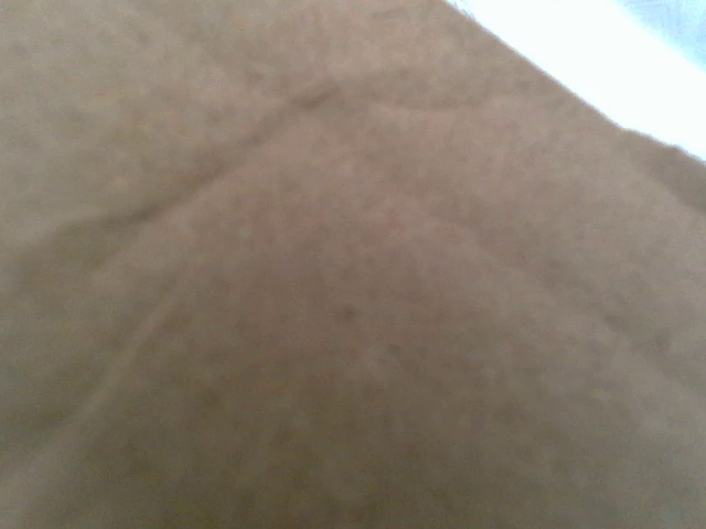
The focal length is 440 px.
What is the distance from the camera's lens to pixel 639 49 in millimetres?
282

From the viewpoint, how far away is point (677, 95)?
0.901 ft

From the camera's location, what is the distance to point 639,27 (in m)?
0.290

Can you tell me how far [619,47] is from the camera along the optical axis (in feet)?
0.913

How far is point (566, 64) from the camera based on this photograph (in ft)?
0.865

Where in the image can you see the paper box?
(332, 310)

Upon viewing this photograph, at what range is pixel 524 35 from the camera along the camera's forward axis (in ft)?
0.864

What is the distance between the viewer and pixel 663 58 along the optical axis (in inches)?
11.17
